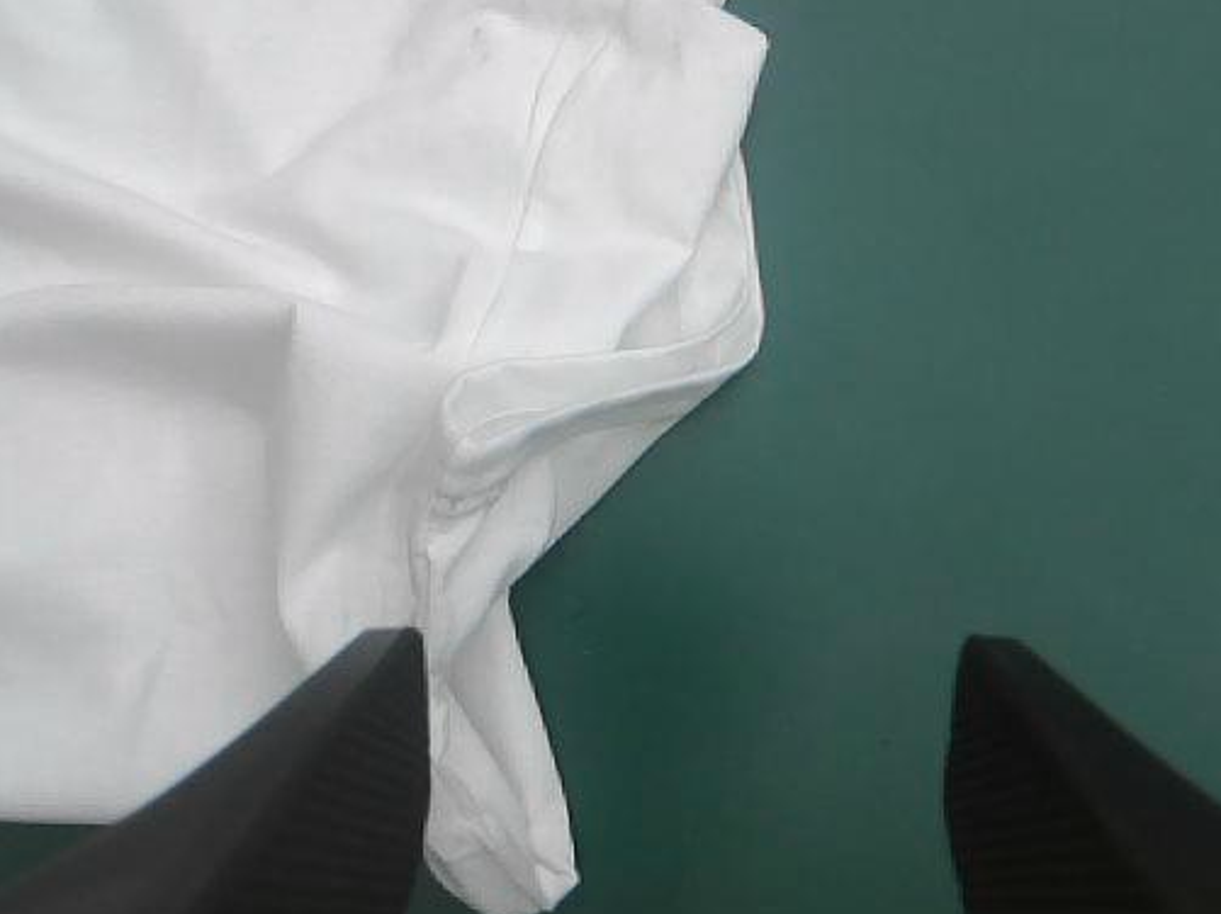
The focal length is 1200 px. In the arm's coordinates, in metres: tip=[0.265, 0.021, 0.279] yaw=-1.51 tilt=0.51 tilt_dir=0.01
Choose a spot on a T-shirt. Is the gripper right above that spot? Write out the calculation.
T-shirt: pixel (327, 215)
Where the gripper would land: (656, 629)
Error right in the image: about -0.089 m
Error up in the image: about 0.106 m
Image right, in the arm's axes = (cos(yaw), sin(yaw)) = (cos(-1.51), sin(-1.51)) = (0.061, -0.998)
Image up, in the arm's axes = (-sin(yaw), cos(yaw)) = (0.998, 0.061)
Move = error right * image right + error up * image up = -0.089 * (0.061, -0.998) + 0.106 * (0.998, 0.061) = (0.100, 0.095) m
Target = tip + move = (0.265, 0.021) + (0.100, 0.095) = (0.365, 0.116) m
Length of the move = sqrt(0.100^2 + 0.095^2) = 0.138 m
Lined up (within 0.02 m)? 0.138 >= 0.02, so no
